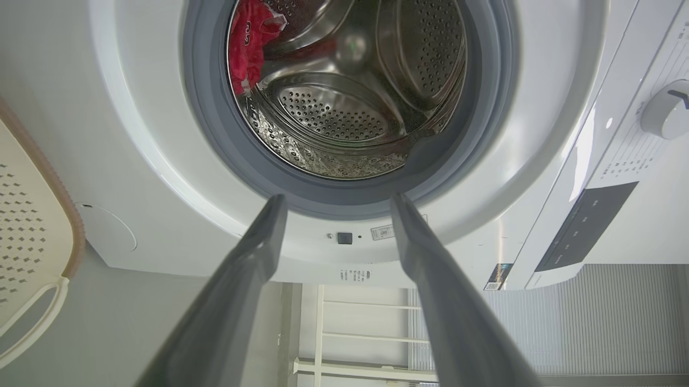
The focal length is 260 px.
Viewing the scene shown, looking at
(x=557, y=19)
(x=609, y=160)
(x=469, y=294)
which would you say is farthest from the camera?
(x=609, y=160)

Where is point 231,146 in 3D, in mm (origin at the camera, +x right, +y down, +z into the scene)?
(-137, -49, 326)

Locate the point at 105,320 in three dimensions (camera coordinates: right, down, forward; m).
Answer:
(-0.470, 0.265, 0.501)

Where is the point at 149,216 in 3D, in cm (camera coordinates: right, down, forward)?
(-28.3, 4.5, 38.0)

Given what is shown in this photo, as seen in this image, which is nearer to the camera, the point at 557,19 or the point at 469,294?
the point at 469,294

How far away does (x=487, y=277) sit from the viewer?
40.0 centimetres

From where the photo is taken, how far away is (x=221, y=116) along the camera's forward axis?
0.315m

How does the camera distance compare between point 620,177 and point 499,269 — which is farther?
point 499,269

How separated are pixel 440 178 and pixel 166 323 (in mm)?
758

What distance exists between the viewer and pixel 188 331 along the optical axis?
6.2 cm

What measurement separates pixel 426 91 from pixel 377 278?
452mm

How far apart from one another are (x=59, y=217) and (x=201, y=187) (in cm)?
16.4

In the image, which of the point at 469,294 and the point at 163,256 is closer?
the point at 469,294

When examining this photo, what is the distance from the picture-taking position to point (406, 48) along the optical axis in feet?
1.905

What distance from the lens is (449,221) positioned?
1.185ft

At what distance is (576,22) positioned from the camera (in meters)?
0.222

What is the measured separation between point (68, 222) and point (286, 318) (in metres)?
1.652

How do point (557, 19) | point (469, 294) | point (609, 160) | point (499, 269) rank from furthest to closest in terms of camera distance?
point (499, 269) → point (609, 160) → point (557, 19) → point (469, 294)

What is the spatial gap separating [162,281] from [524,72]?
32.59 inches

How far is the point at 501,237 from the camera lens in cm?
35.1

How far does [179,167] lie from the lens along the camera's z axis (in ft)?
1.136

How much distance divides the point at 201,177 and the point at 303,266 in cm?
19.8

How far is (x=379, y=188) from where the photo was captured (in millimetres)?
376
